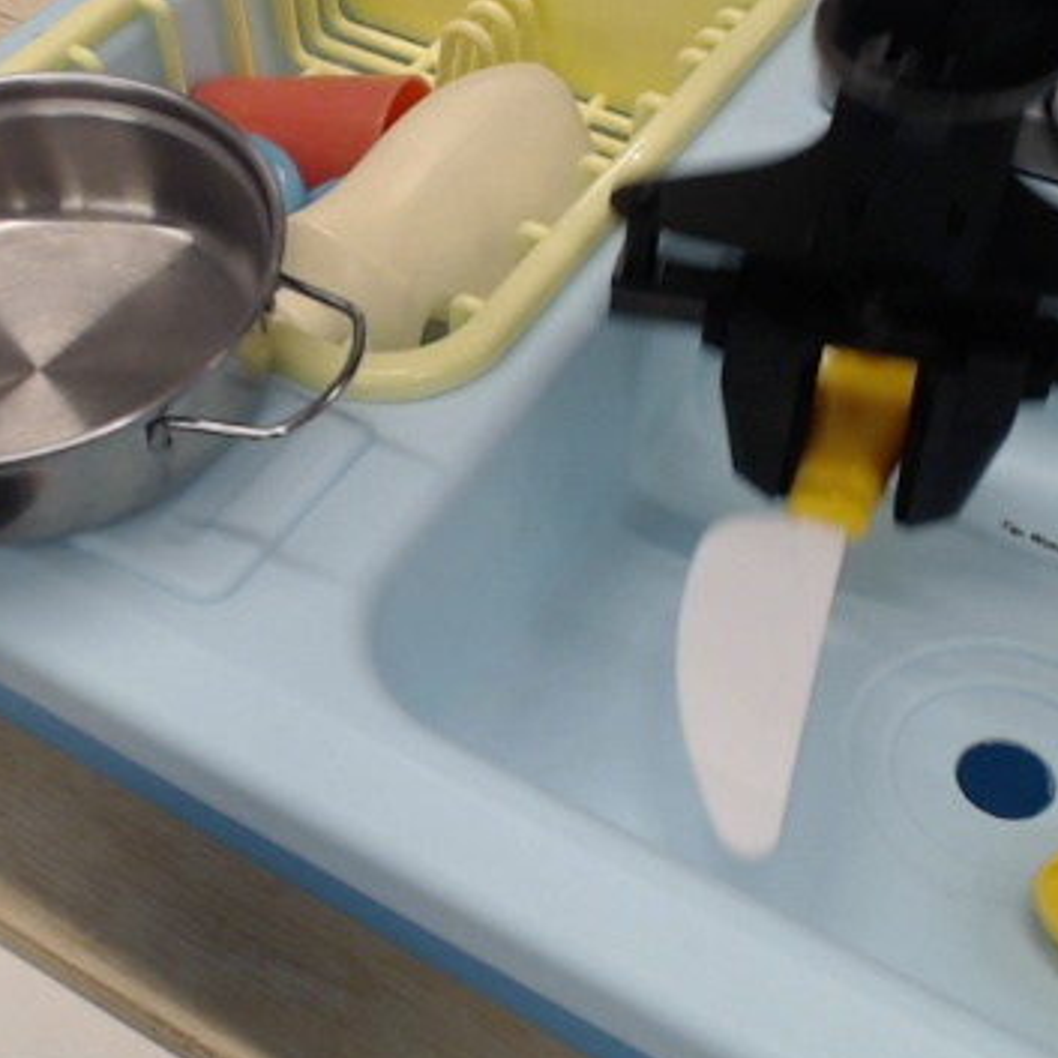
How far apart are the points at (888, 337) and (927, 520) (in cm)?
4.3
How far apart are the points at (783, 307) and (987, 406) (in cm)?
4.1
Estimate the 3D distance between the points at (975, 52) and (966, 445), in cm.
8.9
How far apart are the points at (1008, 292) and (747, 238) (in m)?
0.046
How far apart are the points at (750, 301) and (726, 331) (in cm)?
0.7
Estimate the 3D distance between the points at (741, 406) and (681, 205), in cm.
4.2
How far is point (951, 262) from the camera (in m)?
0.311
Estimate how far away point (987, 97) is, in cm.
27.8
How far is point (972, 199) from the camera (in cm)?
30.0
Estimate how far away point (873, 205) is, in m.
0.307
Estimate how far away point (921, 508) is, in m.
0.356
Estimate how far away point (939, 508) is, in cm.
35.4
